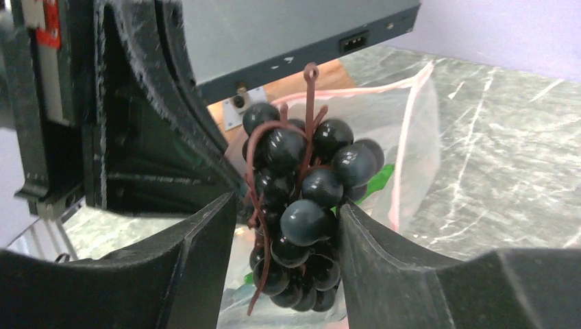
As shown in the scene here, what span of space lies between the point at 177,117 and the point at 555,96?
0.541 meters

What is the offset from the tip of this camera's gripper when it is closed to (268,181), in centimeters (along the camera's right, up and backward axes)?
(-0.8, 0.9, -0.1)

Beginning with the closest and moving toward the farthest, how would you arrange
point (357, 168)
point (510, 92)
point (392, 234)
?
1. point (392, 234)
2. point (357, 168)
3. point (510, 92)

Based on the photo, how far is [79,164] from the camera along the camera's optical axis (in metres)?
0.135

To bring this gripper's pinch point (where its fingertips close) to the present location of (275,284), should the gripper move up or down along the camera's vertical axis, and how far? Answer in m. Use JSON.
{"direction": "down", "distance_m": 0.044}

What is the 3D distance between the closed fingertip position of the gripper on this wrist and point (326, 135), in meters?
0.039

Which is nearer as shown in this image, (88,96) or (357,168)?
(88,96)

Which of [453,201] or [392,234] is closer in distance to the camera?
[392,234]

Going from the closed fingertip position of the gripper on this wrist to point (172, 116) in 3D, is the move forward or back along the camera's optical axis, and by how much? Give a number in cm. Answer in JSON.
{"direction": "back", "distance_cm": 2.2}

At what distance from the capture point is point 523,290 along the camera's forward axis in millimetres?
31

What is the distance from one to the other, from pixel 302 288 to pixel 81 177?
0.123m

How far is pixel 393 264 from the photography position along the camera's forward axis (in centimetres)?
6.2

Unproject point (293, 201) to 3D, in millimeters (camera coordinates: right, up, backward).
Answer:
(-1, -20, -153)

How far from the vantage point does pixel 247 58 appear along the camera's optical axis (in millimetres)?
305

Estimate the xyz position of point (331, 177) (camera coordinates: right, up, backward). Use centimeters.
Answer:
(1.7, -0.7, -14.4)

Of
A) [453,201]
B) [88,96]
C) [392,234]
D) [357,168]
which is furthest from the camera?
[453,201]

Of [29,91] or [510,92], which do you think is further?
[510,92]

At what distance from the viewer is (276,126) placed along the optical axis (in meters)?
0.151

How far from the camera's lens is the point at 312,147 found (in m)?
0.156

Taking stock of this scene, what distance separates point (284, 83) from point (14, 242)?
0.652 m

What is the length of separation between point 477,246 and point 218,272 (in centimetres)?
34.5

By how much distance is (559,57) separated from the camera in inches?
17.27

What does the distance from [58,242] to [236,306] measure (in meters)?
0.436

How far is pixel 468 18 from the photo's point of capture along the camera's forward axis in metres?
0.483

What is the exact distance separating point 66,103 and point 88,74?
14 millimetres

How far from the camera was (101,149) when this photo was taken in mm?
129

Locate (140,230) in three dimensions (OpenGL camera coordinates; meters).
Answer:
(-0.279, -0.121, -0.531)
